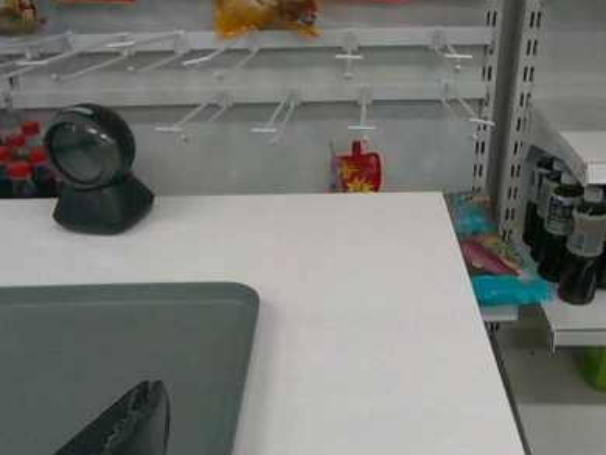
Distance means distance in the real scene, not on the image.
How far do you reckon pixel <585, 356> is from pixel <592, 210>? A rough figure will do. -> 39 cm
Estimate the extra distance from the camera to pixel <585, 356> compared with pixel <205, 303>. A rough figure will do. -> Pixel <585, 356> is 65 cm farther back.
Pixel <592, 210> or pixel <100, 294>, farther from camera? -> I'd go with pixel <592, 210>.
the depth at pixel <323, 137>? A rough figure will do. -> It's roughly 120 cm from the lens.
